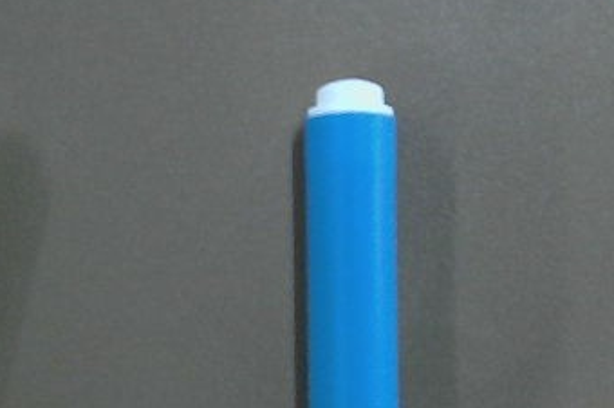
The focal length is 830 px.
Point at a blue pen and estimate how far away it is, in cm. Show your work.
Pixel: (351, 213)
Endpoints: (310, 346), (396, 345)
Size in the image = sqrt((396 - 310)^2 + (346 - 345)^2) = 86 px
True size ≈ 1.5 cm
Distance = focal length * true size / size in the image = 830 * 1.5 / 86 = 14.5 cm
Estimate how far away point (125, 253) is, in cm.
15.4
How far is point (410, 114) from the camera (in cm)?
15.6
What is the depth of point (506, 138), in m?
0.16
